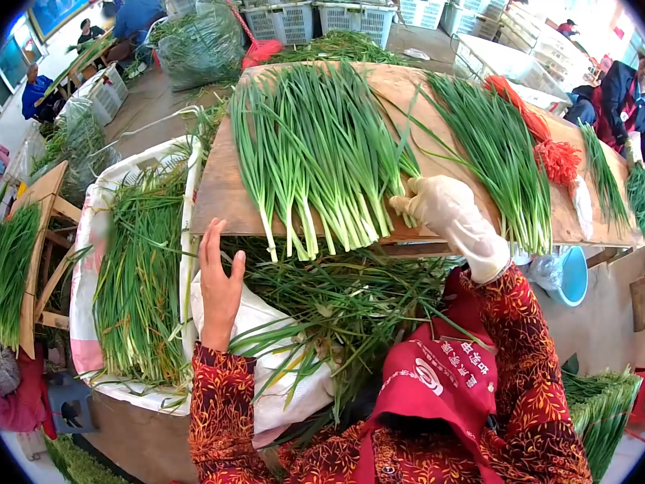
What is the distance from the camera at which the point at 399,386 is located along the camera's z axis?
21.5 cm

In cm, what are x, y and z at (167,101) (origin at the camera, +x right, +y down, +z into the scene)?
(-103.7, -93.2, 120.6)

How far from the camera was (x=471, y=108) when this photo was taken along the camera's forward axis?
0.414 m

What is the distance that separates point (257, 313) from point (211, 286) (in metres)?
0.094

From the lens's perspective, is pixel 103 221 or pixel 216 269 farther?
pixel 103 221

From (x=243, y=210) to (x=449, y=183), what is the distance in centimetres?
29.4

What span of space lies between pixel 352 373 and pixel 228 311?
245mm

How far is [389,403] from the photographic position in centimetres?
19.6

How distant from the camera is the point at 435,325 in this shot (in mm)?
409

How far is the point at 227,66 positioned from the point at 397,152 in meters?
1.346

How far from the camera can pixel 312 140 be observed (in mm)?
376

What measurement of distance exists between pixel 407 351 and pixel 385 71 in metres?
0.584

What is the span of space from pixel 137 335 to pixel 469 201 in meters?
0.714

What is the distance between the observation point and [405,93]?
44.6 centimetres

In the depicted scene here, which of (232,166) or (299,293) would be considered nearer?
(232,166)

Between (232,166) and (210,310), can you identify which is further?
(232,166)

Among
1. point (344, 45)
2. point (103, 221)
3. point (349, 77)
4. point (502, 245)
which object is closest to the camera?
point (502, 245)

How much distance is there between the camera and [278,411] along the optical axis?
0.973 feet

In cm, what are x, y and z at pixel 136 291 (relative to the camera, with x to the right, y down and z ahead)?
(-47.4, 12.6, 48.8)

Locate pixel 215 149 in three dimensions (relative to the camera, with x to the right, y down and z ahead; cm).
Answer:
(-20.2, -17.4, 41.1)

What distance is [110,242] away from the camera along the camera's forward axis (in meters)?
0.614

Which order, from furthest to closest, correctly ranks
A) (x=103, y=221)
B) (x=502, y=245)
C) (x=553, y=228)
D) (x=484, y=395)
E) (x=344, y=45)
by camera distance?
(x=344, y=45) > (x=103, y=221) > (x=553, y=228) > (x=484, y=395) > (x=502, y=245)

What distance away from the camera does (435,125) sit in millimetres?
409
